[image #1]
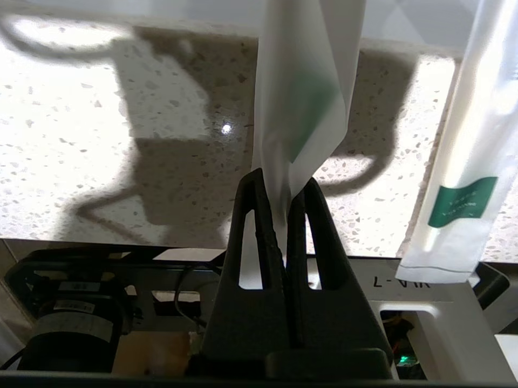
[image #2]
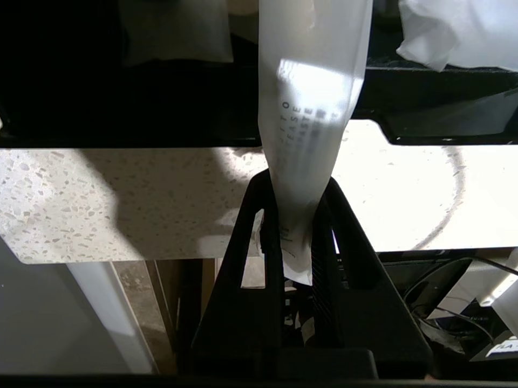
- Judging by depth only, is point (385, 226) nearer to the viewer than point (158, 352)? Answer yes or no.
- Yes.
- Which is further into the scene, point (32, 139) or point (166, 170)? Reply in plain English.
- Point (166, 170) lies farther out.
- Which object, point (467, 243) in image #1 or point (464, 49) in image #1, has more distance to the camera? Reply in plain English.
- It's point (467, 243) in image #1.
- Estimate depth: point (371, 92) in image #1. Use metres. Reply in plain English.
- Estimated at 0.140m.
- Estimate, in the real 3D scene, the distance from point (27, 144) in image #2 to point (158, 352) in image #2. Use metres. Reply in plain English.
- Best guess: 0.797m.
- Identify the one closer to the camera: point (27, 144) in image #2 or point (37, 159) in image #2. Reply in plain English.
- I'd say point (27, 144) in image #2.
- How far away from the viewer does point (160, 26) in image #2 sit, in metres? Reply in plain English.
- The camera is 0.115m from point (160, 26) in image #2.
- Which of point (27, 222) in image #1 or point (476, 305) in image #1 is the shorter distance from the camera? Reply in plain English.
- Point (27, 222) in image #1.
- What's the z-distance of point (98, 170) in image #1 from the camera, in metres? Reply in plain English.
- Its depth is about 0.162m.
